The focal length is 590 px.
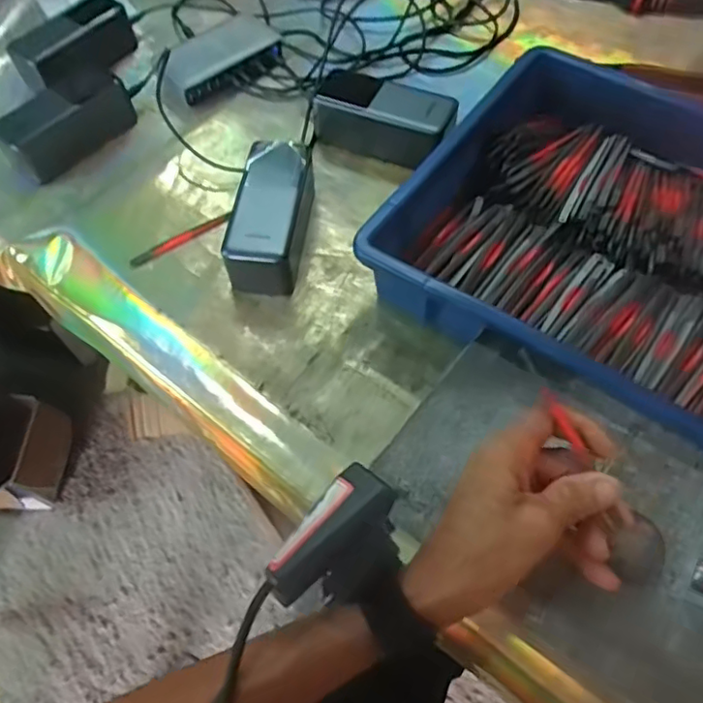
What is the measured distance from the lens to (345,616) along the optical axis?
270 millimetres

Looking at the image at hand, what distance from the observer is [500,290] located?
1.514 ft

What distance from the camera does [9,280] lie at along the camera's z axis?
56.6 centimetres

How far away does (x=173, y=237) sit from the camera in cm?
53.0

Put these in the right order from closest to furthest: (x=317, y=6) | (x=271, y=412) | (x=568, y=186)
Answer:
(x=271, y=412), (x=568, y=186), (x=317, y=6)

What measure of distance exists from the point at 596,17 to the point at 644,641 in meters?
0.642

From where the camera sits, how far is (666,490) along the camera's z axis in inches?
13.95

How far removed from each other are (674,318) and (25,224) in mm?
568

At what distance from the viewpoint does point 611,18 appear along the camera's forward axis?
0.659 m

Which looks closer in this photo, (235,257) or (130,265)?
(235,257)

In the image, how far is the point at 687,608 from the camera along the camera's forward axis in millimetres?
324

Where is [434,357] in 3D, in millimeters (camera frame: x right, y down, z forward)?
(64, 5, 460)

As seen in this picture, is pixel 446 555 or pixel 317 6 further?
pixel 317 6

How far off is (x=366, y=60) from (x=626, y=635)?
558 millimetres

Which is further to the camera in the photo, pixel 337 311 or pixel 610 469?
pixel 337 311

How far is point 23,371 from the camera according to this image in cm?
95.4

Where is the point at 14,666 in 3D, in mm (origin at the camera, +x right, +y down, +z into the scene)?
(-490, 457, 862)

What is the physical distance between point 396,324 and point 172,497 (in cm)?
63.5

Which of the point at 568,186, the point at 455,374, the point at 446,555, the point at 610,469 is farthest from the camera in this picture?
the point at 568,186

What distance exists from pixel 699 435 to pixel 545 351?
0.349 feet

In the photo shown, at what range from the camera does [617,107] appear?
513mm

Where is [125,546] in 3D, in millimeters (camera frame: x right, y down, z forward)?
(-352, 304, 924)

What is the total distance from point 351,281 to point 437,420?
0.171 m
